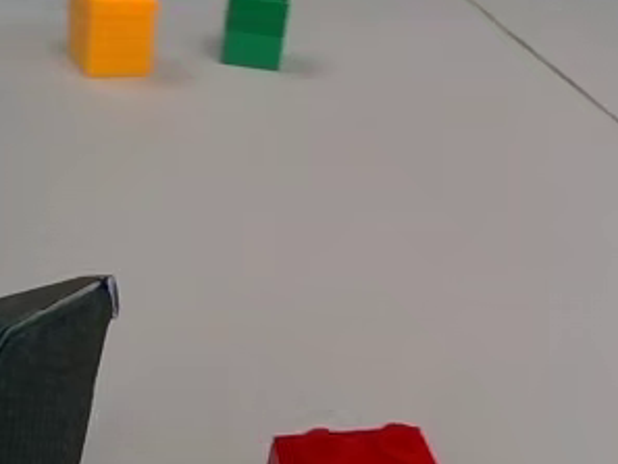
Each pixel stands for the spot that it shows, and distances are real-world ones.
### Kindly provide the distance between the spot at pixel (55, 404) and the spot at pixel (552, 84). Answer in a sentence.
From the spot at pixel (55, 404) to the spot at pixel (552, 84) it is 45.9 centimetres.

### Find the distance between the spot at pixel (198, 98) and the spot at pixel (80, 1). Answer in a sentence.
The direct distance between the spot at pixel (198, 98) and the spot at pixel (80, 1) works out to 6.6 centimetres.

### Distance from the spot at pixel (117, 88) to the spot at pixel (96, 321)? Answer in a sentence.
The distance separating the spot at pixel (96, 321) and the spot at pixel (117, 88) is roughly 28.9 centimetres.

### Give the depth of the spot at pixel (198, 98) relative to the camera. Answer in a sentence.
From the lens, the spot at pixel (198, 98) is about 37.7 centimetres away.

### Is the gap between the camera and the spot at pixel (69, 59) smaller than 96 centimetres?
Yes

